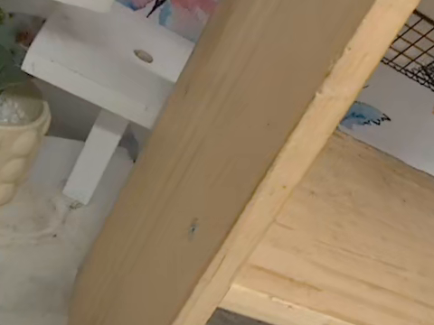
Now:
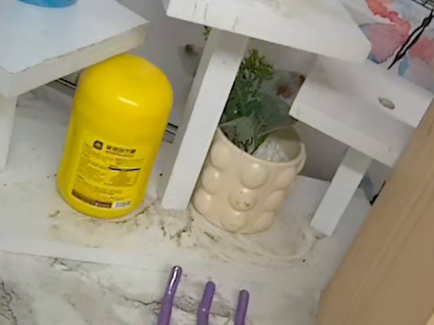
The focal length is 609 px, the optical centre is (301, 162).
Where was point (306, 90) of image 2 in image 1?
[42, 40]
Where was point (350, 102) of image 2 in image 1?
[99, 54]
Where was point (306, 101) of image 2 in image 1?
[43, 54]
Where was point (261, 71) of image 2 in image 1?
out of view
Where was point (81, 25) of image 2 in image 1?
out of view
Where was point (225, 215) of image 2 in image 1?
out of view
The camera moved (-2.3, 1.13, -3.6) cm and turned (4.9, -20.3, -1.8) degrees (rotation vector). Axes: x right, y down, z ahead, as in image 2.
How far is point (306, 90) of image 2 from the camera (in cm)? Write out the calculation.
Same point in image 1: (42, 40)
Lens distortion: small, but non-square pixels can throw off triangulation
Depth by eye ≈ 50.5 cm
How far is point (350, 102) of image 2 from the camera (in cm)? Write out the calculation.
Same point in image 1: (99, 54)
Lens distortion: small, but non-square pixels can throw off triangulation
Depth by eye ≈ 52.5 cm
